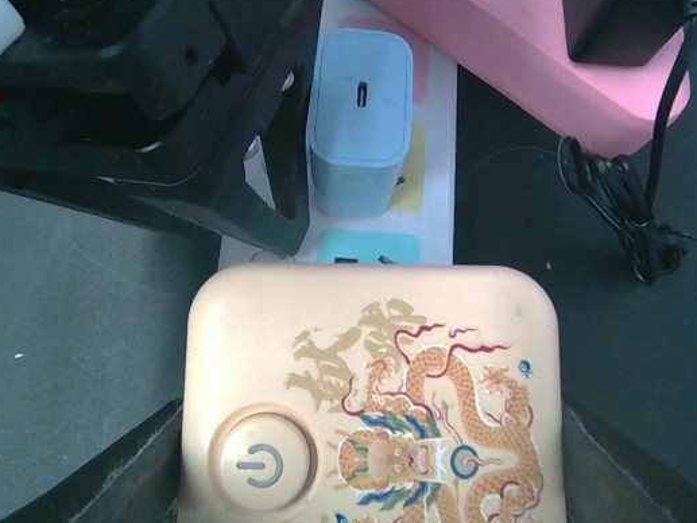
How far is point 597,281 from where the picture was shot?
0.211m

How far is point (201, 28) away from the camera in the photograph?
0.084 meters

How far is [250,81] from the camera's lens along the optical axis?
106 mm

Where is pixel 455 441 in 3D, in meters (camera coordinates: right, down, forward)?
(0.017, 0.028, 0.084)

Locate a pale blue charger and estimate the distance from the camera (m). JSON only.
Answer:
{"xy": [360, 117], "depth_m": 0.144}

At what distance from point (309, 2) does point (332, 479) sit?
4.03 inches

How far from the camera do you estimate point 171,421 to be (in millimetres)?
84

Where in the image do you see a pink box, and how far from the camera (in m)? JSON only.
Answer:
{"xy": [496, 23], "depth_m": 0.166}

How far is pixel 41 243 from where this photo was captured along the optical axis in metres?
0.207

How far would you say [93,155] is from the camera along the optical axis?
0.323 ft

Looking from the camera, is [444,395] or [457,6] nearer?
[444,395]

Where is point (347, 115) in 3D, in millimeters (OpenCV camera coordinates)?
(0, -40, 144)

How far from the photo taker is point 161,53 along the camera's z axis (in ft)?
0.253

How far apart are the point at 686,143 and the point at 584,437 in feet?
0.659

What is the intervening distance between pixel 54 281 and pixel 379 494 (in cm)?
17.2

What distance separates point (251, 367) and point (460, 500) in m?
0.039

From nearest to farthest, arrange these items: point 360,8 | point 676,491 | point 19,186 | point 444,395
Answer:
point 676,491, point 444,395, point 19,186, point 360,8

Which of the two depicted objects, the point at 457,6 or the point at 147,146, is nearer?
the point at 147,146

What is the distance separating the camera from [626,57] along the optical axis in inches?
6.13
